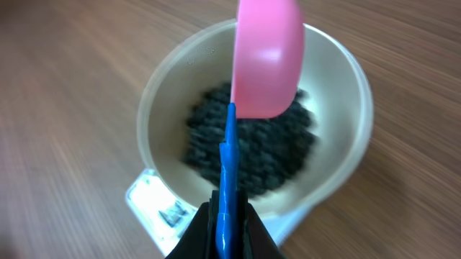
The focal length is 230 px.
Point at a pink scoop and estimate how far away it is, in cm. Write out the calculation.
Location: (269, 34)
Opposite edges: (234, 57), (302, 61)
Size in pixels = sqrt((302 - 234)^2 + (61 - 57)^2) = 68 px
Real size ≈ 3.2 cm
Distance = focal length * real size / size in pixels = 230 * 3.2 / 68 = 10.8 cm
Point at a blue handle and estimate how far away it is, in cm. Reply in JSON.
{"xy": [226, 224], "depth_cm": 7.1}
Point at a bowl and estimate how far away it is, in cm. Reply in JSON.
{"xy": [194, 69], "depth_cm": 22.5}
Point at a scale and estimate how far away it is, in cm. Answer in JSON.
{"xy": [163, 214], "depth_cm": 24.3}
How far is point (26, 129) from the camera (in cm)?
38.4
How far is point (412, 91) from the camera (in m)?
0.245
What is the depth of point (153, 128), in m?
0.196
